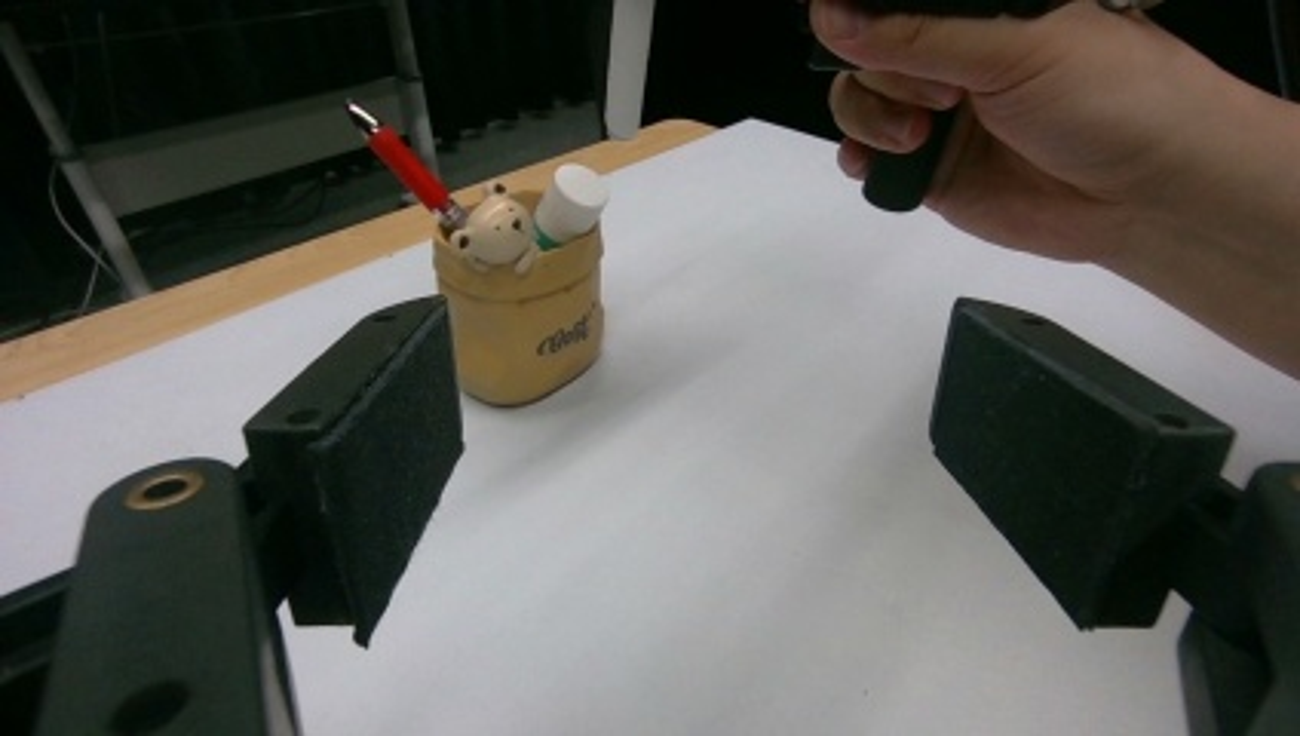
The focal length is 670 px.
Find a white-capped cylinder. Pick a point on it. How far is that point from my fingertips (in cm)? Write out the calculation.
Where the fingertips would meet: at (679, 339), depth ≈ 10.8 cm
White-capped cylinder: at (574, 197), depth ≈ 28.2 cm
Ahead = object depth - fingertip depth = 28.2 - 10.8 = 17.4 cm
Right of the fingertips ≈ -3.6 cm
Down from the fingertips ≈ -6.8 cm
Straight-line distance = sqrt(ahead^2 + right^2 + down^2) = sqrt(17.4^2 + (-3.6)^2 + (-6.8)^2) = 19.0 cm
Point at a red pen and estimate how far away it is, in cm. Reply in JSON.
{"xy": [384, 145], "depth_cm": 27.8}
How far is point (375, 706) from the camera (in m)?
0.210
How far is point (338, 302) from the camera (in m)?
0.398
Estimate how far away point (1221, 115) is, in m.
0.191
